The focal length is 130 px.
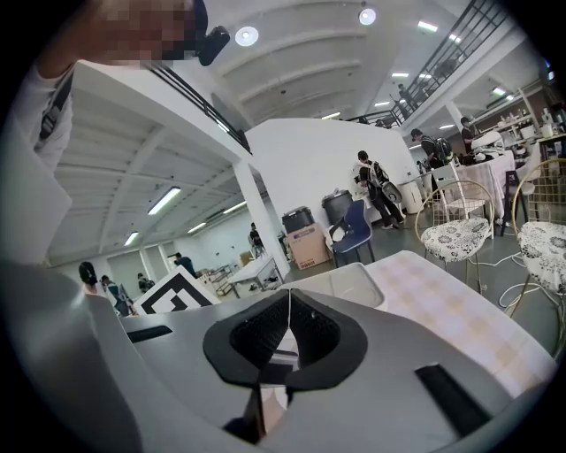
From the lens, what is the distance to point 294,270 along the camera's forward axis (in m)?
2.26

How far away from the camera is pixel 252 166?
2.61 meters

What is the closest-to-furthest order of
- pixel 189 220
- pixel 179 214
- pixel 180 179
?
pixel 180 179, pixel 179 214, pixel 189 220

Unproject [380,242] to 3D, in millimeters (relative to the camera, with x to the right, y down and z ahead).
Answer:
(1472, 260, 1870)

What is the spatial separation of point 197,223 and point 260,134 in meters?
3.86

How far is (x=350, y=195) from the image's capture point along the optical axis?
2.16m

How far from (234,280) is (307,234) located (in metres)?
1.25

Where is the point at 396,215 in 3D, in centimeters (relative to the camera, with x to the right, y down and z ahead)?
(203.2, -20.6, 209.8)

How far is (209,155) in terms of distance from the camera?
1.96 meters

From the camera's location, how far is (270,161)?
115.65 inches

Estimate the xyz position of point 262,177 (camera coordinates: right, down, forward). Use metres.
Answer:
(-0.599, -1.154, 3.015)

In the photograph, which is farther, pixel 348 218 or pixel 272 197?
pixel 272 197

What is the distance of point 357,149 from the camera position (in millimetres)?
2625

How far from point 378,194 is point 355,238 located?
1368 mm

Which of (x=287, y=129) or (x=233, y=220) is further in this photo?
(x=233, y=220)

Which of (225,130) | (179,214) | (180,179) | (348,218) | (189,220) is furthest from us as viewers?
(189,220)

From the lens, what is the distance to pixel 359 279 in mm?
326

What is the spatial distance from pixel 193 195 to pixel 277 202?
216.5 centimetres

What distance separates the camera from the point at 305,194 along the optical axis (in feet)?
9.46

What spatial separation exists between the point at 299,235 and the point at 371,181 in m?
1.59

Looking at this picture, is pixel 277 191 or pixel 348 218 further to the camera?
pixel 277 191

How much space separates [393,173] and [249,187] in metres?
3.15

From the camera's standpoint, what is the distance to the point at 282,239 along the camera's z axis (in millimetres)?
3987
